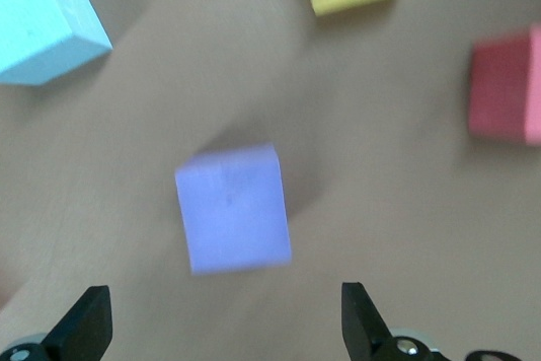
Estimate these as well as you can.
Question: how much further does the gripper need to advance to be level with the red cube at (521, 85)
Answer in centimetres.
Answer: 7.2 centimetres

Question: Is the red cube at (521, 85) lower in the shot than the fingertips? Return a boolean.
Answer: false

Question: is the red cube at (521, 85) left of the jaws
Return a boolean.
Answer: false

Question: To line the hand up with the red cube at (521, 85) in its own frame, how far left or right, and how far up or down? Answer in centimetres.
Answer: 16.8 centimetres right, 8.8 centimetres up

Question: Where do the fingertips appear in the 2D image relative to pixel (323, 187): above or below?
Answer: below

